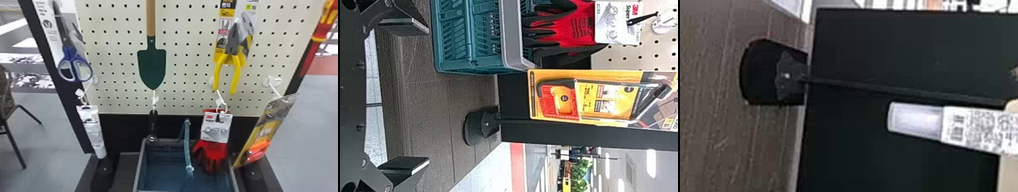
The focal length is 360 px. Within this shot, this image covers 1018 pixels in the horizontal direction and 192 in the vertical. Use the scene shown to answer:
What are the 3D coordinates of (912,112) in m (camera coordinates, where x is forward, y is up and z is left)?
(0.377, -0.016, -0.061)

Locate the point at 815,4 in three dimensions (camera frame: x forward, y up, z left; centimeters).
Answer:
(238.2, 61.9, 22.6)

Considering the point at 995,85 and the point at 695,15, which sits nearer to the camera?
the point at 695,15

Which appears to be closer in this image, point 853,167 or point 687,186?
point 687,186

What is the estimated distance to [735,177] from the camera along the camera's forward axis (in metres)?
0.409

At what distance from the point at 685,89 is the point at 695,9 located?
7.4cm

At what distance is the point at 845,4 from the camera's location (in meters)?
2.978

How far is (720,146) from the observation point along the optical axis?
37.3 cm

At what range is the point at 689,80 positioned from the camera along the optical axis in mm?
315

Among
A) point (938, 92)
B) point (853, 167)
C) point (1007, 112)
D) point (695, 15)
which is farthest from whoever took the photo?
point (853, 167)

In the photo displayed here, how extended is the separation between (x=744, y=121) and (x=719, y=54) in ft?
0.303

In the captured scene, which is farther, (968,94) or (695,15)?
(968,94)

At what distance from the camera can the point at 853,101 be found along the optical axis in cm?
52.1

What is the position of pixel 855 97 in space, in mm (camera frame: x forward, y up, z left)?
(521, -1, -7)

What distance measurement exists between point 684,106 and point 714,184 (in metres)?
0.100

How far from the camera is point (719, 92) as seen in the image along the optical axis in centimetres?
36.0

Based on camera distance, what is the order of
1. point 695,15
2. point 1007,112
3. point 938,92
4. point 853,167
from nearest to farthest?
1. point 695,15
2. point 1007,112
3. point 938,92
4. point 853,167

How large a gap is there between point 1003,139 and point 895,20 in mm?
227

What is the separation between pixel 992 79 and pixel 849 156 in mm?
212

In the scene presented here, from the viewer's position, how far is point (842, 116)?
52.9 cm

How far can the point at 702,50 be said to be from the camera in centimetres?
32.6

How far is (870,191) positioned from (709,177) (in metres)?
0.233

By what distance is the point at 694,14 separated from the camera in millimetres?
309
